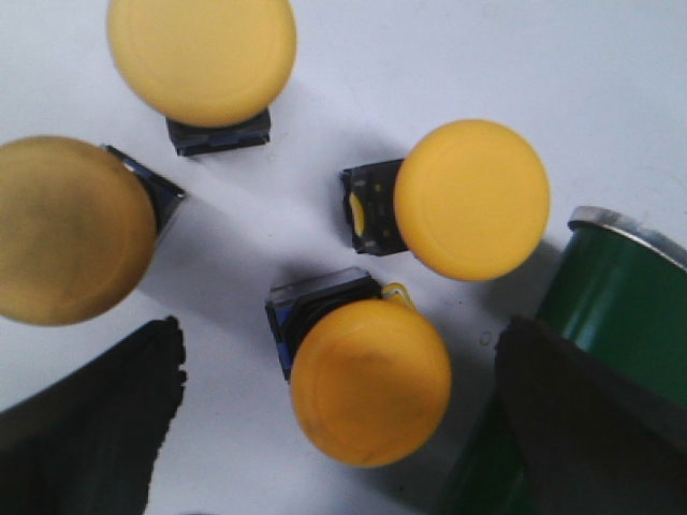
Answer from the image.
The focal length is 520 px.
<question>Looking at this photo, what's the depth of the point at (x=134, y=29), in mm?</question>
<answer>I'd estimate 107 mm.</answer>
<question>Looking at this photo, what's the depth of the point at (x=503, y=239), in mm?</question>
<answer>I'd estimate 125 mm.</answer>
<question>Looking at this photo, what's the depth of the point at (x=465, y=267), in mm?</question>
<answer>I'd estimate 124 mm.</answer>
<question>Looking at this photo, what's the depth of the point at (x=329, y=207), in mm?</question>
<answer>I'd estimate 194 mm.</answer>
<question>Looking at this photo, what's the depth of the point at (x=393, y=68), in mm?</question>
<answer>I'd estimate 197 mm.</answer>
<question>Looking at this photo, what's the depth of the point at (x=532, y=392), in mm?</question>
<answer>I'd estimate 102 mm.</answer>
